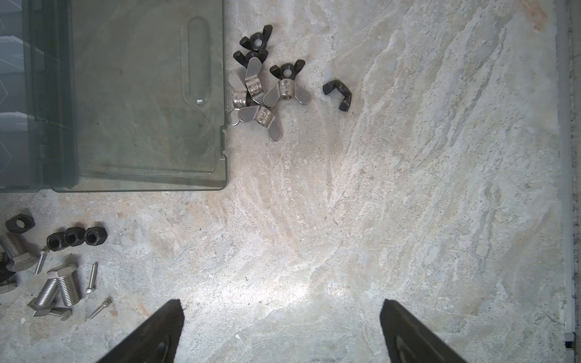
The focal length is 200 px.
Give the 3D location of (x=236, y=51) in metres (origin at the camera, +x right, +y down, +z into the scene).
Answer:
(-0.055, -0.164, 0.250)

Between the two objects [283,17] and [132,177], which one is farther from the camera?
[132,177]

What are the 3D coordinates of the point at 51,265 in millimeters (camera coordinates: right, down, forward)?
(-317, 91, 281)

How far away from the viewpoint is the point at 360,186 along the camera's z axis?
0.244 meters

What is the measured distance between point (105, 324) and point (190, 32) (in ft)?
1.233

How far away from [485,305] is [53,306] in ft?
1.790

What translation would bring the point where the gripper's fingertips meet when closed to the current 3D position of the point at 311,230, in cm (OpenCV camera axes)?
(3.9, -0.8, 15.6)

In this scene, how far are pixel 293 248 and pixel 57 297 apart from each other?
1.099ft

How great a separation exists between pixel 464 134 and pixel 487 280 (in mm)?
161

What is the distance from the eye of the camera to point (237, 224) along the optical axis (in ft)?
0.845

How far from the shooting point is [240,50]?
24.9 cm

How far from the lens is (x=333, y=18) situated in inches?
9.44

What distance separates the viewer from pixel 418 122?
236mm

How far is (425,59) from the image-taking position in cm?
23.3

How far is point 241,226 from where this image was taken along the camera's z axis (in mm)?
257

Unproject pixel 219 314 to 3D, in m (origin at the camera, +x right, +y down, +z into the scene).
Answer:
(-0.079, 0.145, 0.263)

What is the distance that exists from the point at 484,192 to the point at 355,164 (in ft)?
0.487

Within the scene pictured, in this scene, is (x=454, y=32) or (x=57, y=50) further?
(x=57, y=50)

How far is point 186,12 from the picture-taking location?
252 millimetres

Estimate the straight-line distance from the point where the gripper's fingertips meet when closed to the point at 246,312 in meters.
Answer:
0.194

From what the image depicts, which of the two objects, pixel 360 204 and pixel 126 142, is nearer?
pixel 360 204

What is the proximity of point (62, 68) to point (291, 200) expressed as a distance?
1.083 ft

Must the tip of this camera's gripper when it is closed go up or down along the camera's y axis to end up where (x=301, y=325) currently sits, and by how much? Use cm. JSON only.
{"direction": "down", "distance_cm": 10.4}

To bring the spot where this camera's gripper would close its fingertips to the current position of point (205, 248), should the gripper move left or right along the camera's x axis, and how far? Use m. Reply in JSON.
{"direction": "left", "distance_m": 0.095}

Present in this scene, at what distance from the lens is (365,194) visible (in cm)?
24.4
